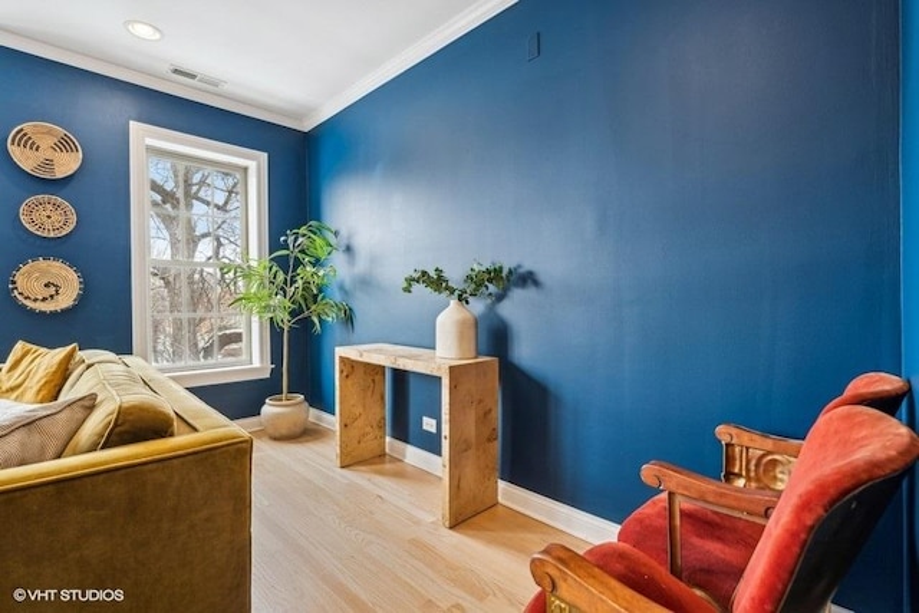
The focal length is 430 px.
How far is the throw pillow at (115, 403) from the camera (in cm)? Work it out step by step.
Endpoints: (59, 398), (164, 398)
Physical span ≈ 29.2 cm
Span in the image = 164 − 59 = 105 px
Depth = focal length × physical span / span in the image = 430 × 29.2 / 105 = 119.6 cm
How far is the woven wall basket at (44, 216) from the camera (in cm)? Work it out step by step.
Endpoints: (18, 215), (77, 215)
Physical span ≈ 37.6 cm
Span in the image = 77 − 18 = 59 px
Depth = focal length × physical span / span in the image = 430 × 37.6 / 59 = 274.0 cm
